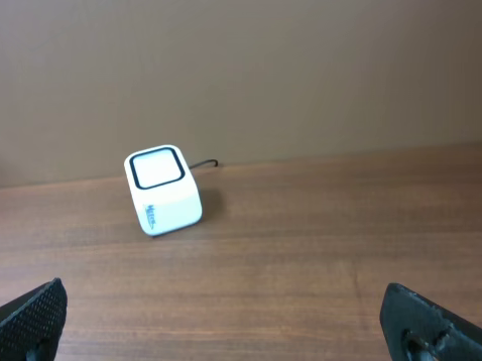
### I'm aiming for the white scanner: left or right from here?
Left, that's it.

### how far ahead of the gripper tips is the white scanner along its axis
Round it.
Roughly 34 cm.

